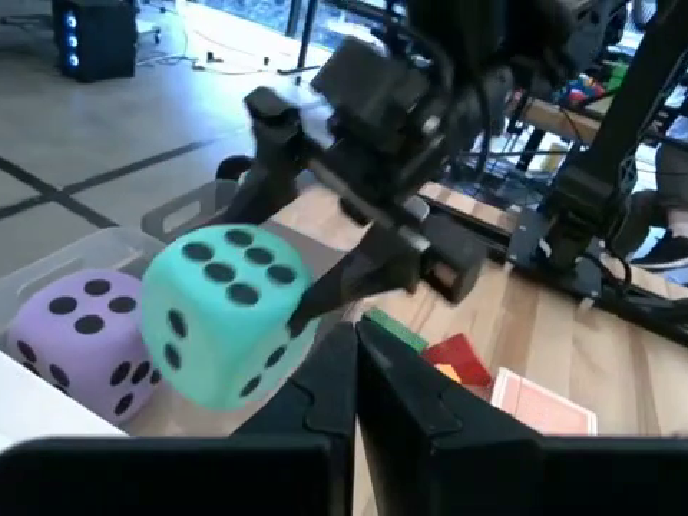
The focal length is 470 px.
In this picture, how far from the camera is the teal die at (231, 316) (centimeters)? Around 22.5 cm
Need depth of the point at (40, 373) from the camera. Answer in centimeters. Around 27.8 cm
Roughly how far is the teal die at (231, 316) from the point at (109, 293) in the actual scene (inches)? Around 5.2 in
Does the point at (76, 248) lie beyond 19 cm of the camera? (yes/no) Yes
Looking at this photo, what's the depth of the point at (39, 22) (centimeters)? Around 322.5 cm
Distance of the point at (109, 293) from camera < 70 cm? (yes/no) Yes
